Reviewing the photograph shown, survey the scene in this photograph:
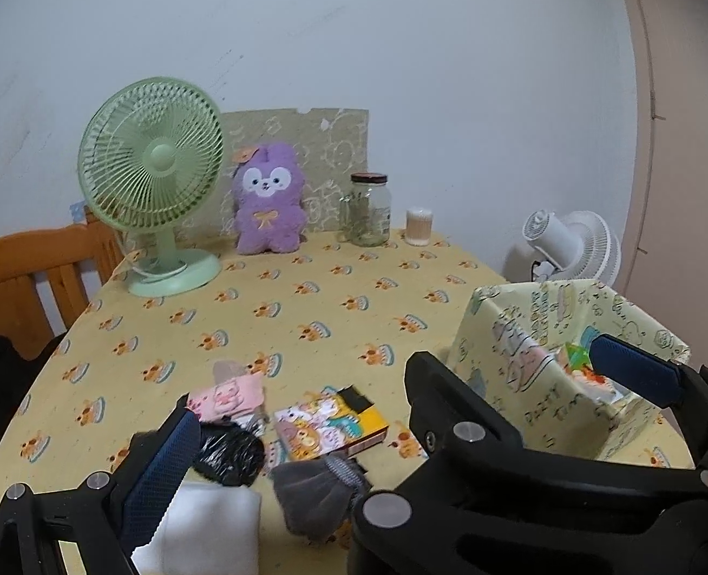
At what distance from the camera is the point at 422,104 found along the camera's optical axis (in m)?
0.669

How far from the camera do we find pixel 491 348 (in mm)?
233

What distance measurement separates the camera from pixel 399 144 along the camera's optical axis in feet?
2.291

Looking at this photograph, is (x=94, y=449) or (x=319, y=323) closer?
(x=94, y=449)

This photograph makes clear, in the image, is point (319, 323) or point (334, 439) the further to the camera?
point (319, 323)

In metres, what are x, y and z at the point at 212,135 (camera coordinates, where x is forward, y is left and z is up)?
(0.401, 0.190, 0.216)

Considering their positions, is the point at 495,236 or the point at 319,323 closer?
the point at 319,323

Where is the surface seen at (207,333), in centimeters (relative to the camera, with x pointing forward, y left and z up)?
(36.7, 17.4, -5.3)

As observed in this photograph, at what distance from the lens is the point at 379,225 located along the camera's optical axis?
0.645 meters

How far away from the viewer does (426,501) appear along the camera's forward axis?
0.049 metres

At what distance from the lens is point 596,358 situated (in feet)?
0.429

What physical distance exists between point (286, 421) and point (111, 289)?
17.84 inches

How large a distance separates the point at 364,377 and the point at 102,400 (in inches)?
10.53

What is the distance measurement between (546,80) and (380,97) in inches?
20.93

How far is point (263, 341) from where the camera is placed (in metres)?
0.356

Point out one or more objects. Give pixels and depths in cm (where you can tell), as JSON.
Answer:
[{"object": "white fan", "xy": [570, 249], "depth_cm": 70.3}, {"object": "green fan", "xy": [151, 184], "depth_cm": 35.0}, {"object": "white folded towel", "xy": [210, 541], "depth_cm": 13.4}, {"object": "wooden chair", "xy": [15, 287]}, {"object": "purple plush", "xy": [267, 206], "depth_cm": 57.8}, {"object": "glass jar", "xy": [370, 208]}]

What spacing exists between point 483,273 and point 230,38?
66.9cm

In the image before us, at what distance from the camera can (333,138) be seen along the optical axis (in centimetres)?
65.8
